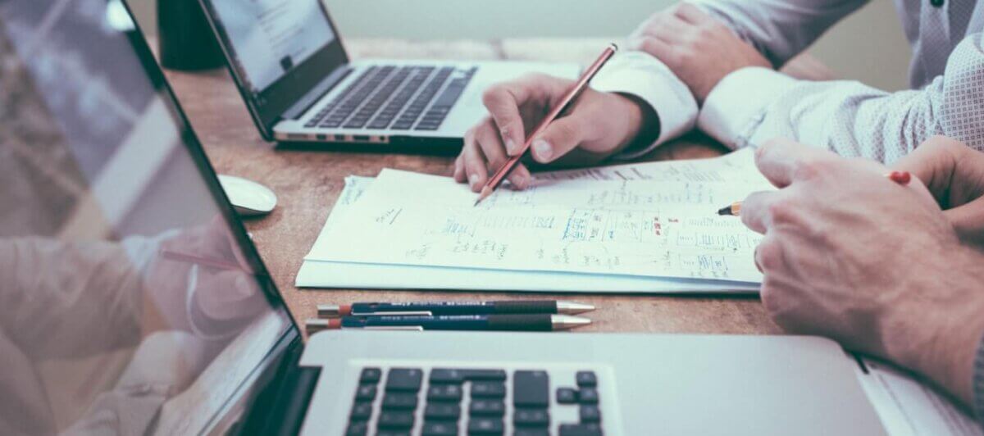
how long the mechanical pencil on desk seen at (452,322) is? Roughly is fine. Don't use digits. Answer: Fifteen centimetres
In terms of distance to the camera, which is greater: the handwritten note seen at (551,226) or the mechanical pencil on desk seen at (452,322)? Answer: The handwritten note
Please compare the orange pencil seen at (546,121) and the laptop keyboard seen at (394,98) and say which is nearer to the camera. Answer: The orange pencil
